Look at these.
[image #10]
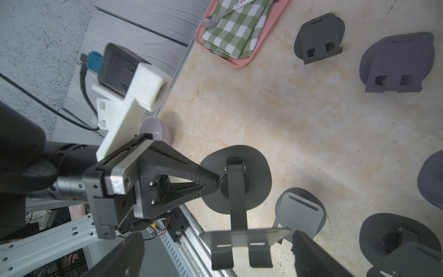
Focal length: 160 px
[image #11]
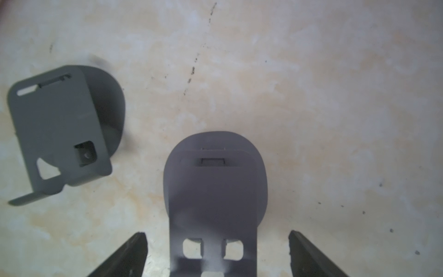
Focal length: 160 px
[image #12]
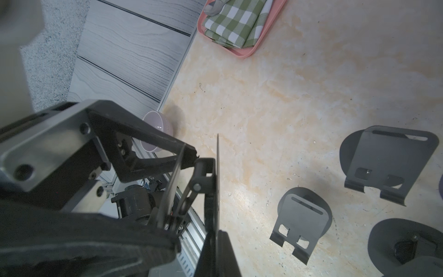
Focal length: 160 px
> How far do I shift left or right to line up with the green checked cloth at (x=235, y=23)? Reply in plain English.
It's 3.6 centimeters to the right.
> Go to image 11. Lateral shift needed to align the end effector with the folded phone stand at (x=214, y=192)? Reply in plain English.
Roughly 0.4 centimeters to the left for the folded phone stand at (x=214, y=192).
